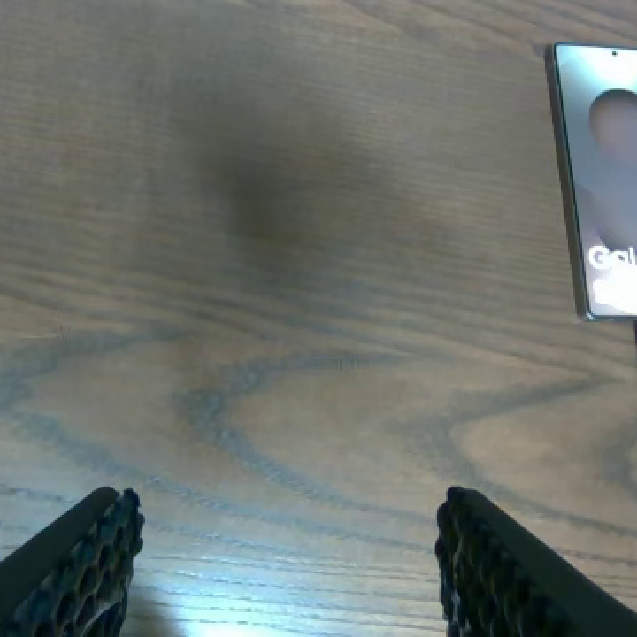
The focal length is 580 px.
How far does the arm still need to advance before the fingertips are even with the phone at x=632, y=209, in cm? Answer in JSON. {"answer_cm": 23.3}
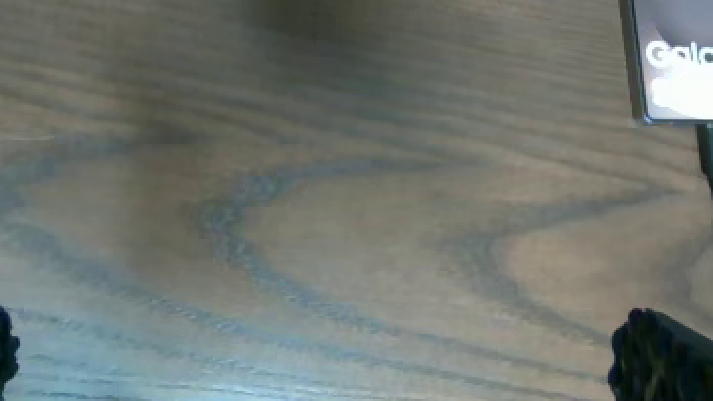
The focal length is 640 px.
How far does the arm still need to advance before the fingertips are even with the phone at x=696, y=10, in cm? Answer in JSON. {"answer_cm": 22.9}
